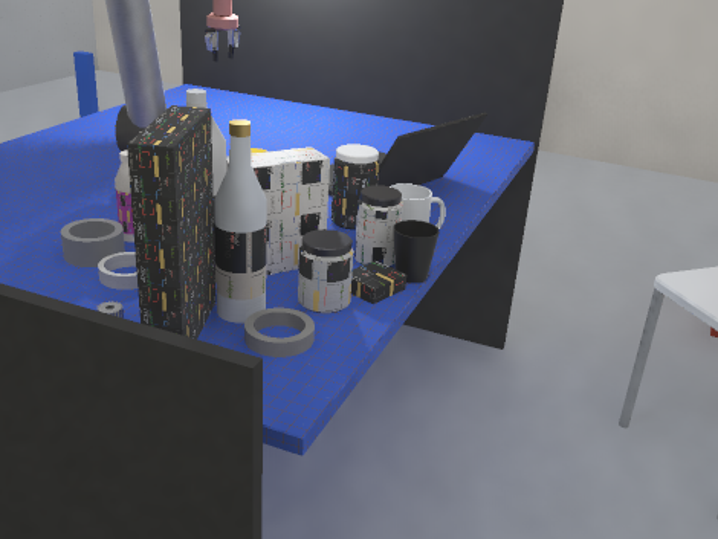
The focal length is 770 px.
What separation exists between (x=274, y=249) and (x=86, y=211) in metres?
0.460

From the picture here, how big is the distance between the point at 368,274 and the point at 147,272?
0.411m

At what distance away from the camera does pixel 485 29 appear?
212.0 cm

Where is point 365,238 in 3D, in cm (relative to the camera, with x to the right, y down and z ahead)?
(1.2, -5.4, 135.9)

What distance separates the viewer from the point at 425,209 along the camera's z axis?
141.3cm

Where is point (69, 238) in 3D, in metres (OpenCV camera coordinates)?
(-0.486, -0.051, 1.302)

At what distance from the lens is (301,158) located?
1.292 m

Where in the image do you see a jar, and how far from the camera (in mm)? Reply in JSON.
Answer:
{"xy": [350, 179], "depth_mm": 1486}

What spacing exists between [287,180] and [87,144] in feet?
2.837

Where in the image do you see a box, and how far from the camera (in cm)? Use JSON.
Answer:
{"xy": [174, 220], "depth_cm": 97.1}

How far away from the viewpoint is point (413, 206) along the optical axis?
139.7cm

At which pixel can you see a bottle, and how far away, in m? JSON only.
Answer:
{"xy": [240, 232], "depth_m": 1.116}

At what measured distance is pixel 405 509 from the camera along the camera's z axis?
180.2 cm

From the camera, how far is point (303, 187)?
1.297 meters

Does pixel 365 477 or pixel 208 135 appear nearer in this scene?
pixel 208 135

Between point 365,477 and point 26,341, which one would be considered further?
point 365,477

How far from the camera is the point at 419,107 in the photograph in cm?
227.7

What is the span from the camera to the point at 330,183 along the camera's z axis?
5.680ft

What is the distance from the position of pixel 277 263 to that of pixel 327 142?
2.616 ft
